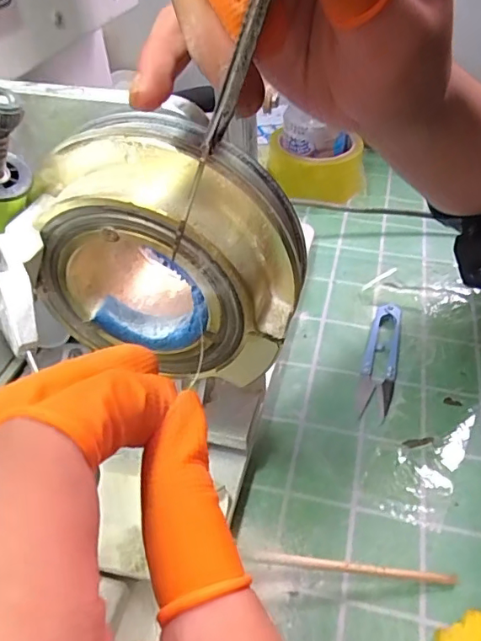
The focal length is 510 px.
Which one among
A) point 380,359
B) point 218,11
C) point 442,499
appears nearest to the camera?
point 218,11

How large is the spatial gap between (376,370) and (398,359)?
0.064 ft

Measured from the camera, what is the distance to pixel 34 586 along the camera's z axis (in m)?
0.088

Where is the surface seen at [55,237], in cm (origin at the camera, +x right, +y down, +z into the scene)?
(-7.0, -3.2, 19.9)

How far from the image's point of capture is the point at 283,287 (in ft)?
0.697

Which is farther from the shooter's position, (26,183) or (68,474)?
(26,183)

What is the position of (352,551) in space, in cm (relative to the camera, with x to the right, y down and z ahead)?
(6.0, 12.3, 27.9)

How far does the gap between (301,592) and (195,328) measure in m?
0.153

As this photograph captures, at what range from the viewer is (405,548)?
0.278 m

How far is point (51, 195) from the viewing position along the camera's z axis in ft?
0.683

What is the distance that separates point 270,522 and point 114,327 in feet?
0.478

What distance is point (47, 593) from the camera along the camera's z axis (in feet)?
0.290

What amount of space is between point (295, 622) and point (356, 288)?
0.248 metres

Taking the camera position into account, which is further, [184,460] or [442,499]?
[442,499]

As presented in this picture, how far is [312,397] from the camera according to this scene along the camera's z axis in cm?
34.9

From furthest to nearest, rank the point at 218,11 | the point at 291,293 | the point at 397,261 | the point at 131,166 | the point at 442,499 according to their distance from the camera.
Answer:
the point at 397,261 → the point at 442,499 → the point at 291,293 → the point at 131,166 → the point at 218,11

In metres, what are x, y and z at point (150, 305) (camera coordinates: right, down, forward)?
(-0.043, -0.008, 0.252)

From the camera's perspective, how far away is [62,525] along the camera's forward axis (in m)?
0.096

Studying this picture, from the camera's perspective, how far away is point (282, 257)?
0.201 metres

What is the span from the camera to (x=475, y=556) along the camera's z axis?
0.273 meters

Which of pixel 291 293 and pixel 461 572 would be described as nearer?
pixel 291 293

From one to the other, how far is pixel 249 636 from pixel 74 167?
16.5cm

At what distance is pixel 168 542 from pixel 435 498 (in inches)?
8.80
